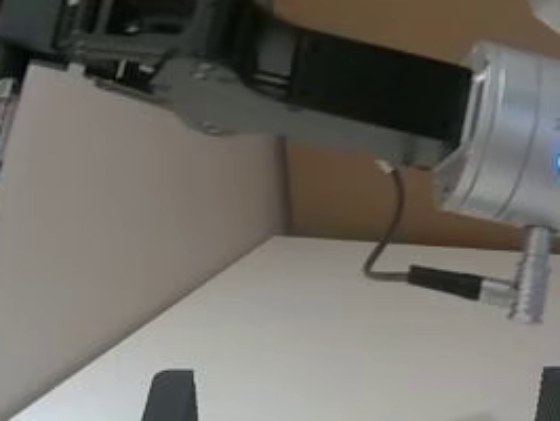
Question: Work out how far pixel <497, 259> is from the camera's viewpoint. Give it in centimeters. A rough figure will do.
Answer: 75 cm

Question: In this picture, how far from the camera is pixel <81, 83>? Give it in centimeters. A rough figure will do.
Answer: 60 cm

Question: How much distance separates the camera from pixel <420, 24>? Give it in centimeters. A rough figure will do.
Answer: 74 cm

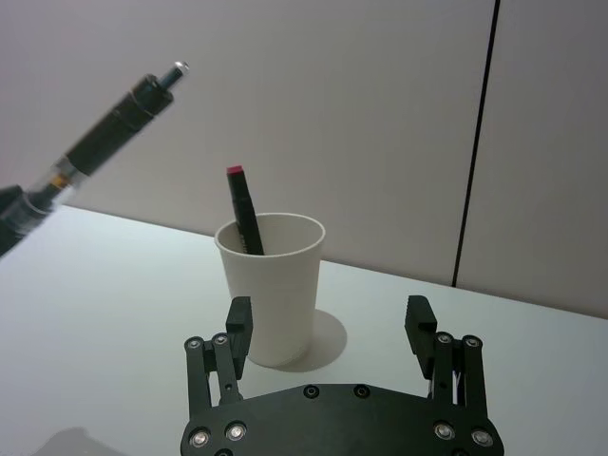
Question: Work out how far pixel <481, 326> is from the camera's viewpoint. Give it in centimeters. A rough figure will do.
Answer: 36 cm

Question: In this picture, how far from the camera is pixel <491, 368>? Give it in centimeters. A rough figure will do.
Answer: 31 cm

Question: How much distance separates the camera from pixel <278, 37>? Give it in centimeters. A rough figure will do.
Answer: 41 cm

